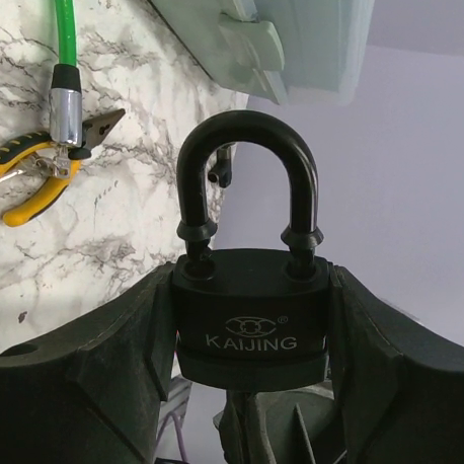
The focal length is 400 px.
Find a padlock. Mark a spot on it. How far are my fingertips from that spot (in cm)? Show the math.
Where the fingertips would meet: at (252, 276), depth ≈ 14.9 cm
Padlock: at (250, 307), depth ≈ 12.0 cm
Forward = object depth − fingertip depth = 12.0 − 14.9 = -2.9 cm
Right of the fingertips ≈ 0.1 cm
Down from the fingertips ≈ 0.6 cm
Straight-line distance = √(forward² + right² + down²) = √((-2.9)² + 0.1² + 0.6²) = 3.0 cm
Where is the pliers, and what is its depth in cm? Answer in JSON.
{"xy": [16, 157], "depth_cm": 26.6}
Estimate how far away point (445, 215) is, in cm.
74.5
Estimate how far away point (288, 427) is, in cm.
18.2
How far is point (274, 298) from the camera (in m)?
0.119
